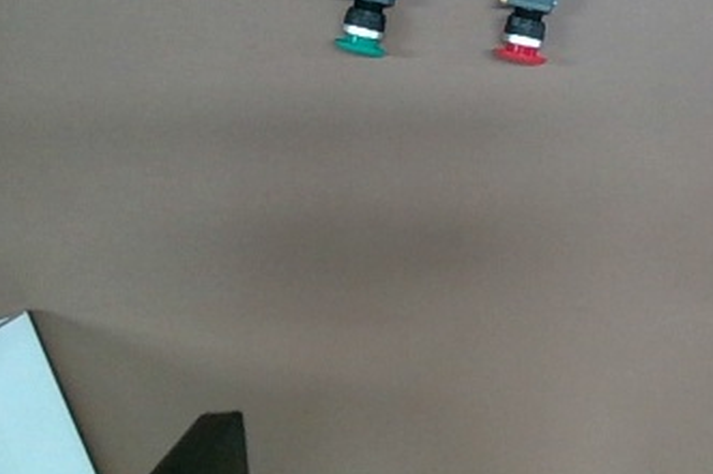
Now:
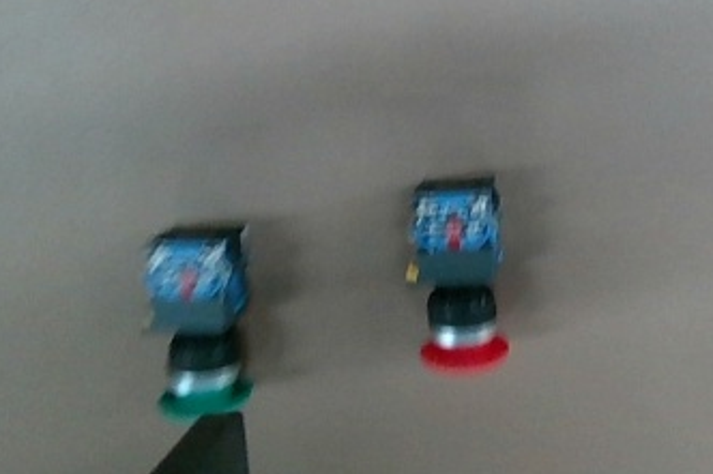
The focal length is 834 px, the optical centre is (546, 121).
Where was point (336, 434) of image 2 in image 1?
[423, 98]
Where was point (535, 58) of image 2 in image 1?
out of view
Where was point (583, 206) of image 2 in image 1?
out of view
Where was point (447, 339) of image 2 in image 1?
[512, 43]
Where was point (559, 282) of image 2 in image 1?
[582, 34]
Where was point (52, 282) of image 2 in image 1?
out of view
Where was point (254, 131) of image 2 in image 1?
out of view
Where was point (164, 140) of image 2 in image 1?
out of view
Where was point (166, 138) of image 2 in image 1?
out of view
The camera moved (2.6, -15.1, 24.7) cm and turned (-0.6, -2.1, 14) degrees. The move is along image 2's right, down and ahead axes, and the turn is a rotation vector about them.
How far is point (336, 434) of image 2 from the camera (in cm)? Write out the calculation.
Same point in image 1: (423, 98)
Lens distortion: small
With the camera's turn undone = (423, 98) rotated by (0.6, 2.1, -14) degrees = (451, 116)
Parallax in y = 116 - 434 = -318 px
Pixels from centre = 116 - 121 = -5 px
Depth = (focal length × move down - pixels from centre × move ahead) / parallax = (834 × (-15.1) - (-5) × 24.7) / (-318) = (-12593.4 - (-123.5)) / (-318) = -12469.9 / (-318) = 39.2 cm
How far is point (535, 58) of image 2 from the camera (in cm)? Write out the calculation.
Same point in image 1: out of view, so can't triangulate
Depth by eye ≈ 35.5 cm
